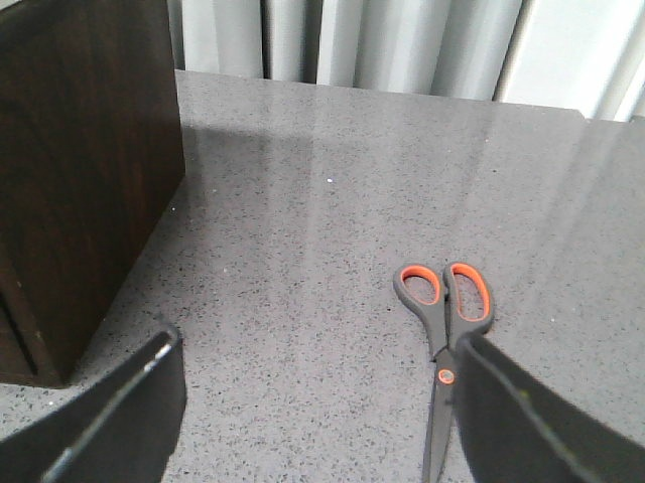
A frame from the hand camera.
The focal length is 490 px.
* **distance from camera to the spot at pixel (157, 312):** 14 inches
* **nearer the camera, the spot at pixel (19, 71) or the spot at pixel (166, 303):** The spot at pixel (19, 71)
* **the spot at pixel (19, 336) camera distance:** 11 inches
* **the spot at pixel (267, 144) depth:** 22 inches
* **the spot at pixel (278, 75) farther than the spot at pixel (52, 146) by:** 17 inches
